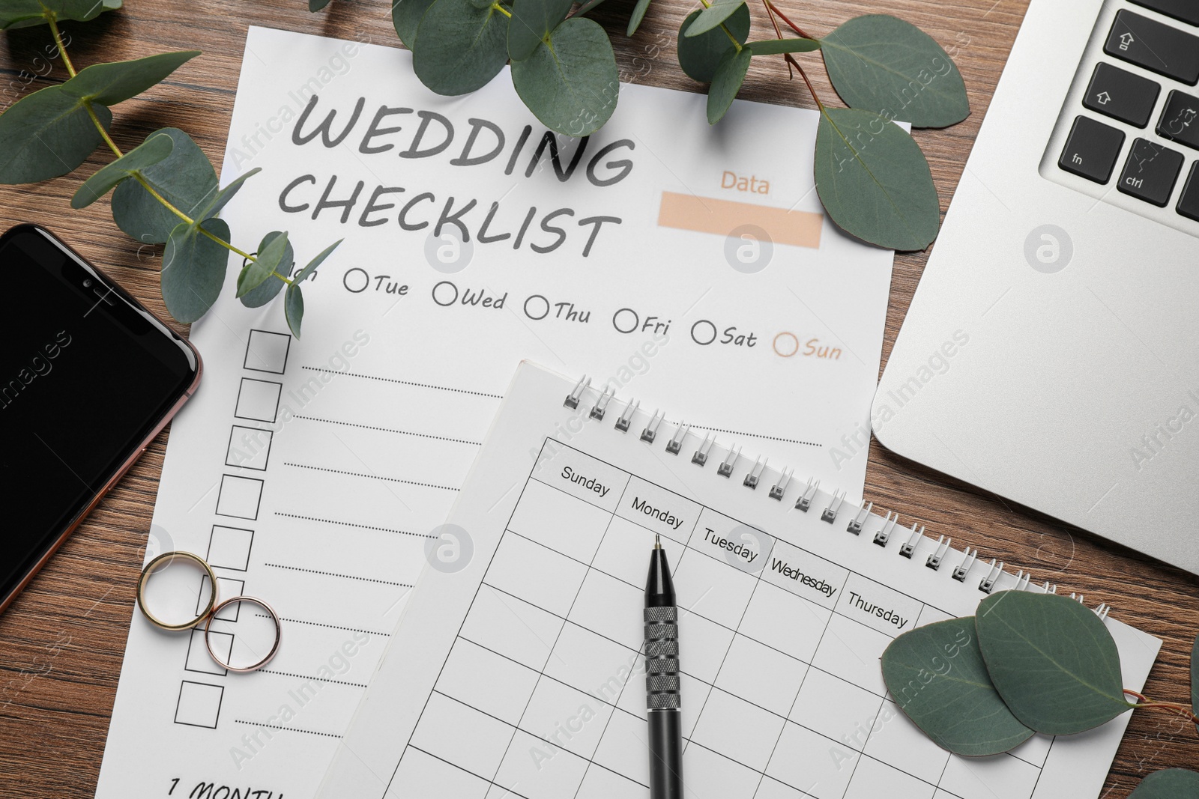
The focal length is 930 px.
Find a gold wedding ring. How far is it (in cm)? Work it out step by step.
Pixel: (147, 581)
Edges: (138, 586), (216, 592)
Apparent size = √((216 − 138)² + (592 − 586)²) = 78 px
Actual size ≈ 2.4 cm
Distance from the camera = focal length × actual size ÷ apparent size = 930 × 2.4 ÷ 78 = 28.6 cm
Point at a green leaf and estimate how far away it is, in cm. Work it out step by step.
Pixel: (950, 689)
Edges: (903, 634), (1003, 751)
Apparent size = √((1003 − 903)² + (751 − 634)²) = 154 px
Actual size ≈ 4.4 cm
Distance from the camera = focal length × actual size ÷ apparent size = 930 × 4.4 ÷ 154 = 26.6 cm
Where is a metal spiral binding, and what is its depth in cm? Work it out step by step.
Pixel: (812, 495)
Edges: (567, 395), (1104, 619)
Apparent size = √((1104 − 567)² + (619 − 395)²) = 582 px
Actual size ≈ 17.6 cm
Distance from the camera = focal length × actual size ÷ apparent size = 930 × 17.6 ÷ 582 = 28.1 cm
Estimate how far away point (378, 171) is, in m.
0.297
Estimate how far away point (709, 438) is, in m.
0.285
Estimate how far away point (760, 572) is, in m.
0.280
